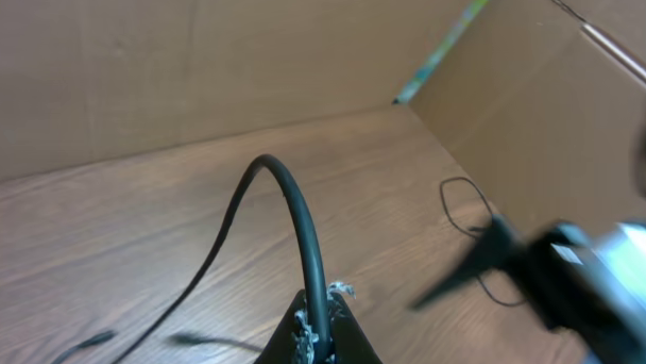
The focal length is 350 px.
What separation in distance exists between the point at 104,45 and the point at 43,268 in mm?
318

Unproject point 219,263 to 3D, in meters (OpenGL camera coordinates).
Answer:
(-0.173, -0.136, -0.578)

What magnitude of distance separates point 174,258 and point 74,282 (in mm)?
134

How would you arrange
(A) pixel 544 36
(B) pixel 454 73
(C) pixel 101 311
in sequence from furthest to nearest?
(B) pixel 454 73
(A) pixel 544 36
(C) pixel 101 311

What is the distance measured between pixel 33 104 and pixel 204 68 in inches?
9.33

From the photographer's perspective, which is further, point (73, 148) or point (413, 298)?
point (413, 298)

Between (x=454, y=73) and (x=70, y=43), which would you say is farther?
(x=454, y=73)

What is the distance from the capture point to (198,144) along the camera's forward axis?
27.69 inches

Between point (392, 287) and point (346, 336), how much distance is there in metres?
0.66

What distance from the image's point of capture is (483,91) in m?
0.93

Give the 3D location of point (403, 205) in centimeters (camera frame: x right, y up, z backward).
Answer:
(19.4, -5.8, -83.5)

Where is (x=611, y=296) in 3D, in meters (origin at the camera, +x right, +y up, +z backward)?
(0.108, -0.043, -0.128)

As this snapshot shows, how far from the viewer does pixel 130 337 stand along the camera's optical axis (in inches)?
18.42

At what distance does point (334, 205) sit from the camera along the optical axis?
29.49 inches

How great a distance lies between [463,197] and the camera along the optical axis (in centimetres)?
95.2

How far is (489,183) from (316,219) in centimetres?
57.1

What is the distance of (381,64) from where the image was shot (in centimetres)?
86.4

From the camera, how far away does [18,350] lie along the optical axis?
0.42 m

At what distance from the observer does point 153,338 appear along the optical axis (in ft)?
1.57

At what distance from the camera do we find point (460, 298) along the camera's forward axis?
29.10 inches

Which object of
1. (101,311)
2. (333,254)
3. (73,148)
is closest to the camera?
(101,311)

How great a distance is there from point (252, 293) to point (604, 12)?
889 millimetres
